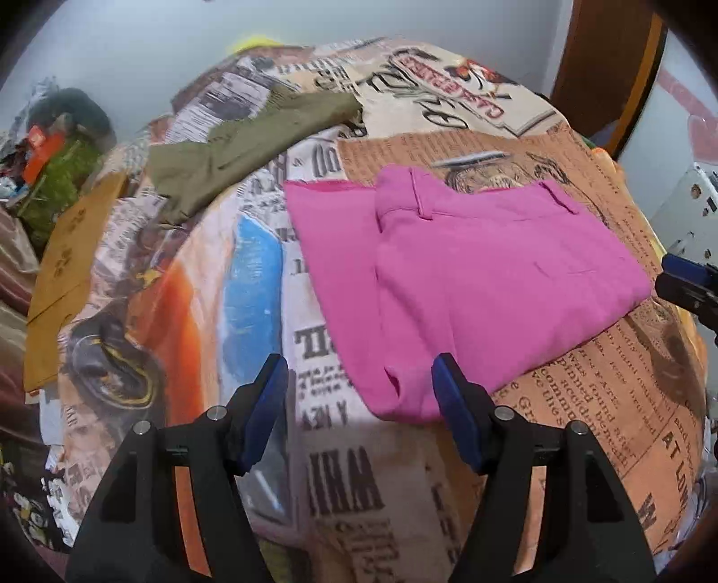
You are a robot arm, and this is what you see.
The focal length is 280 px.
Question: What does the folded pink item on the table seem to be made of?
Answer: Soft fabric

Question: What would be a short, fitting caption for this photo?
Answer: Robot gripper over clothes on a newspaper-print tablecloth

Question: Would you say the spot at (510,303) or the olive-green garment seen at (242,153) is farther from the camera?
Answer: The olive-green garment seen at (242,153)

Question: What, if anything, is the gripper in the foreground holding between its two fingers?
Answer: The gripper is open and holds nothing between its fingers.

